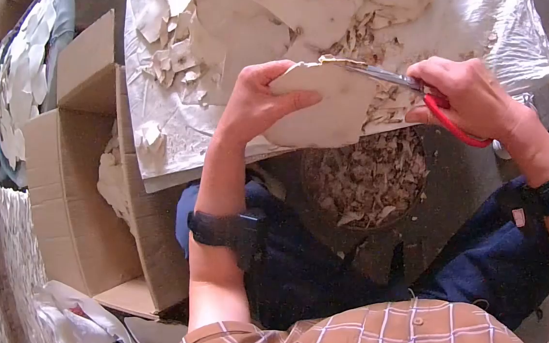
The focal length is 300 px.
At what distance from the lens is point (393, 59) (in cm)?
40.9

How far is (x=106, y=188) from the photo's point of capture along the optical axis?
902mm

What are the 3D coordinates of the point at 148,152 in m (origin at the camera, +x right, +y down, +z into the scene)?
(-0.269, -0.036, 0.592)

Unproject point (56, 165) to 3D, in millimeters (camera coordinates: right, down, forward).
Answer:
(-716, -8, 781)

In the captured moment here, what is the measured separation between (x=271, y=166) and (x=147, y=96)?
35.0 cm

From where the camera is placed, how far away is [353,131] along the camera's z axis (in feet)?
1.130

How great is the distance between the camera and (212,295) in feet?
1.091

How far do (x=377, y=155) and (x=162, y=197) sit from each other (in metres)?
0.496

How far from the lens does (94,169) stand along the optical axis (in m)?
0.887

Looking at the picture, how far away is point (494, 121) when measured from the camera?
0.225m

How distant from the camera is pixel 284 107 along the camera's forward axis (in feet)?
0.974

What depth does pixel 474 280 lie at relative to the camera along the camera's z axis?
344mm

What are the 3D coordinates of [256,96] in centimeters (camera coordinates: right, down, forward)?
(-1.9, -7.4, 29.2)

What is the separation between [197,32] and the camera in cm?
50.3
